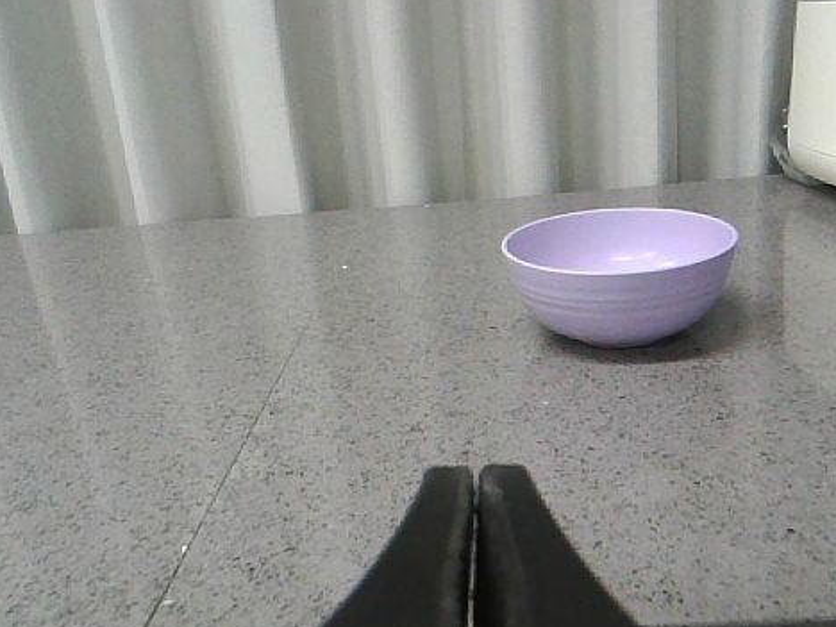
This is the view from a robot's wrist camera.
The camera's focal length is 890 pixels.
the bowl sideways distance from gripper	Right: 80 mm
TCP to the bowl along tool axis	329 mm
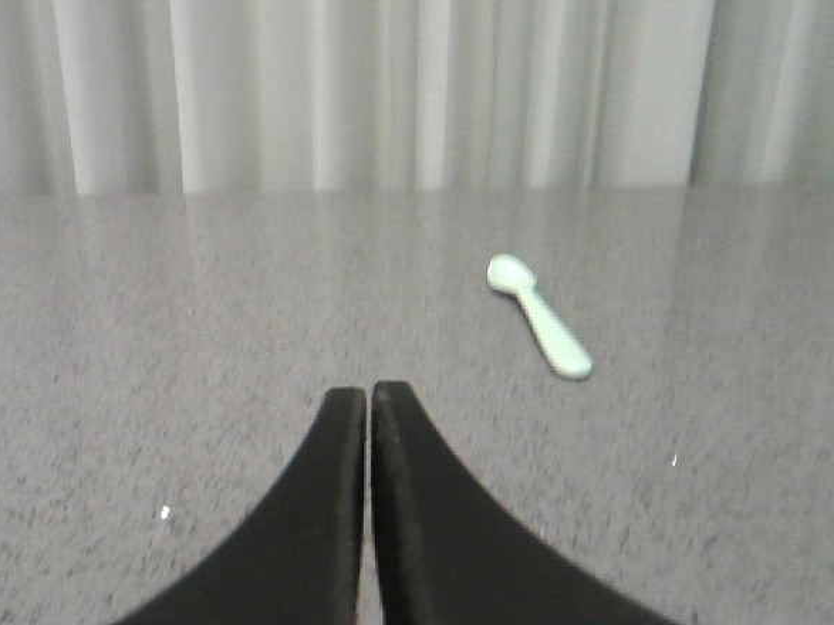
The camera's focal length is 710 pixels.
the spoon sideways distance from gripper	Right: 114 mm
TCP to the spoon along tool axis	368 mm
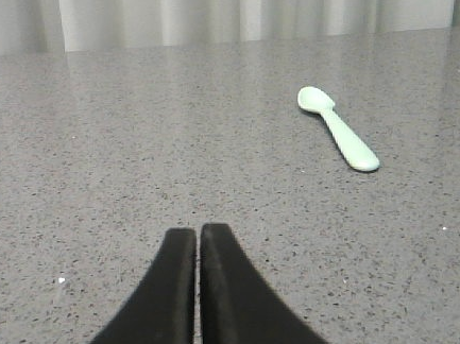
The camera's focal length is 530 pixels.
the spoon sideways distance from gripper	Right: 122 mm
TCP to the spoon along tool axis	377 mm
